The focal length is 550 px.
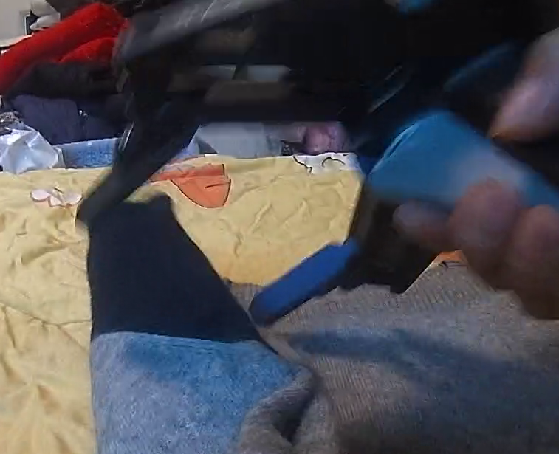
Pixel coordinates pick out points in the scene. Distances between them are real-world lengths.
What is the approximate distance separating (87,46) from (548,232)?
165.0 centimetres

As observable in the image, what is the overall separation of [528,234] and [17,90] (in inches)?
70.47

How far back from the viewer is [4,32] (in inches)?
86.57

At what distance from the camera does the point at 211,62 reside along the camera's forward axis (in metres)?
0.158

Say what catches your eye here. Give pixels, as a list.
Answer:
- grey sweater (549, 405)

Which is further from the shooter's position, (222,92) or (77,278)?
(77,278)

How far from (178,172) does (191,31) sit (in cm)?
51.8

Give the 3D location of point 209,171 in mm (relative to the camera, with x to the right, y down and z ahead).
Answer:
(-82, -67, 655)

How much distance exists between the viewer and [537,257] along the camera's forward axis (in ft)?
0.484

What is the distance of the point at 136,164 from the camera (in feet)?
0.568

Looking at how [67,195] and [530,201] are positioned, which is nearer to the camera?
[530,201]

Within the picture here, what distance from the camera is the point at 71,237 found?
474mm

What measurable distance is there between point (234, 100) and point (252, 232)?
0.318 meters

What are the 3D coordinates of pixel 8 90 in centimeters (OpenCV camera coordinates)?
(-88.4, -48.8, 165.6)

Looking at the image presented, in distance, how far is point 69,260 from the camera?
0.421 metres

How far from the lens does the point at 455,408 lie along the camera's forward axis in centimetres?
22.8

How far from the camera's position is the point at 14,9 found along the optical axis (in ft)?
7.115
